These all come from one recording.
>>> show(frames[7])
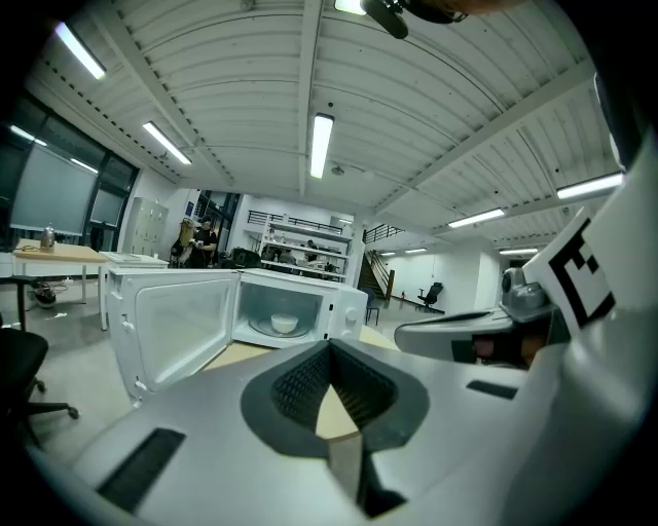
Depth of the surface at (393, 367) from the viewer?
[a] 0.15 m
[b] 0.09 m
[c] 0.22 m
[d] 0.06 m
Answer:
[d]
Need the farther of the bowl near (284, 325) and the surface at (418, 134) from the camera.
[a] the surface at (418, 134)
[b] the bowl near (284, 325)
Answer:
[a]
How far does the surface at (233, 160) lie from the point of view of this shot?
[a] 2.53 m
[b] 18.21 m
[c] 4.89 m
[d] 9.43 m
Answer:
[a]
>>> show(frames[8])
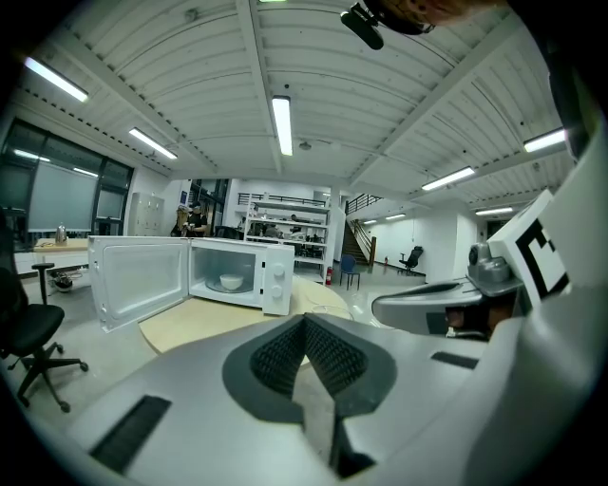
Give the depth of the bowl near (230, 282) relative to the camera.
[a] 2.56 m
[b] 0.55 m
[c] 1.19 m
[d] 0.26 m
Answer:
[b]
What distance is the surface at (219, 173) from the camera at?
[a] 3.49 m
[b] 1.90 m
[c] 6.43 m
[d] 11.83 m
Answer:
[a]
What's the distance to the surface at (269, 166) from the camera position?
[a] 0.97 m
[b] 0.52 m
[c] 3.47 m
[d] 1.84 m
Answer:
[c]
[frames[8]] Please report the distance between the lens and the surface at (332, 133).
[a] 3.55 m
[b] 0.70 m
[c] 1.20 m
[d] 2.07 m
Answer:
[d]
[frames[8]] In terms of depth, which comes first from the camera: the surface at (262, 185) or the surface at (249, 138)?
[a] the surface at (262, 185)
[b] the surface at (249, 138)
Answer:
[b]
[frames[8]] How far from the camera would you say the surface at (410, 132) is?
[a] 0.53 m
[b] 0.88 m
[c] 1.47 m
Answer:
[c]
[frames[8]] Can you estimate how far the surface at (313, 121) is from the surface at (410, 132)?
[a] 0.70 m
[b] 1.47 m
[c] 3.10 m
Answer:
[b]
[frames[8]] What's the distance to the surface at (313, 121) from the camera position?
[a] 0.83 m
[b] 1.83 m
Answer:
[b]
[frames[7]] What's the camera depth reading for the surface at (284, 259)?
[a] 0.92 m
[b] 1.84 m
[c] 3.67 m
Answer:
[c]
